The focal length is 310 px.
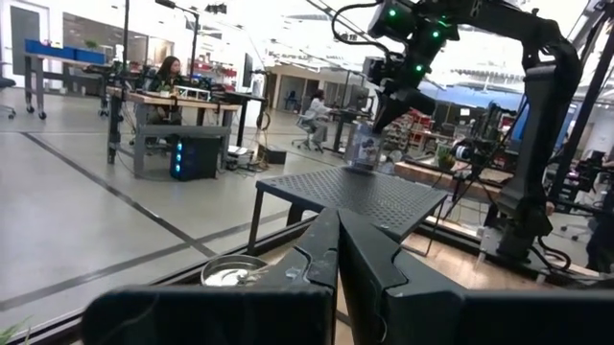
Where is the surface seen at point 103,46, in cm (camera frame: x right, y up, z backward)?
(-288.7, 180.4, -431.1)

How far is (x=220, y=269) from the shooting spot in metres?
0.311

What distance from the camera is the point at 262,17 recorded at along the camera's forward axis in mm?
4271

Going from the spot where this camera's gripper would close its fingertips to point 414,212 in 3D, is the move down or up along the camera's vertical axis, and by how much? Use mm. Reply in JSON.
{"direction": "down", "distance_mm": 34}

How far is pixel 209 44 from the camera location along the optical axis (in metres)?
4.380

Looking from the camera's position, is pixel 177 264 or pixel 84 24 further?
pixel 84 24

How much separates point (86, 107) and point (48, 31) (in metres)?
1.343

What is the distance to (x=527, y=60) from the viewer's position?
23.70 inches

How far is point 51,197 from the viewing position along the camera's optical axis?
2.392m

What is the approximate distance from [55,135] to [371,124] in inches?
183.06

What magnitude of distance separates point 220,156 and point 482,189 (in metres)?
2.915

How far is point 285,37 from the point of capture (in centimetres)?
433.3

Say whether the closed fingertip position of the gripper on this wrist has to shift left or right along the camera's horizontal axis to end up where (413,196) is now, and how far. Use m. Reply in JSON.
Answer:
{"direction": "right", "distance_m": 0.166}

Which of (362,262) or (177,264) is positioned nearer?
(362,262)

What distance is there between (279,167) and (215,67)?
165.0cm

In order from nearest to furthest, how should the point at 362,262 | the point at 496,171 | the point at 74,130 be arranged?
the point at 362,262
the point at 496,171
the point at 74,130

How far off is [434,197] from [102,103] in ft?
19.576

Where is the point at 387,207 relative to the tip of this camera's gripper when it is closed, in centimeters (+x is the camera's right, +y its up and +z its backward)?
(10.0, -2.7, -33.0)

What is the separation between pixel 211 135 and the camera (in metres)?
3.493

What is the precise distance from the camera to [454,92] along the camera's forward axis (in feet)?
12.568

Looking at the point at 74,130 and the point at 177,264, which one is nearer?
the point at 177,264

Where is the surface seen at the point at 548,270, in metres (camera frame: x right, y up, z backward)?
(0.481, -0.193, -0.618)

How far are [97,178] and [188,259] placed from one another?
5.459 feet

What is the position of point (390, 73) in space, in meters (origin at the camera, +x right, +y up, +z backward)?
(0.144, 0.179, -0.546)

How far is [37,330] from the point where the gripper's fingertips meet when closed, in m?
0.338

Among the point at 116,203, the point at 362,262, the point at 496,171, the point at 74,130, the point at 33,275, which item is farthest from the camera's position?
the point at 74,130

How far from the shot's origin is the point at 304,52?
14.336 ft
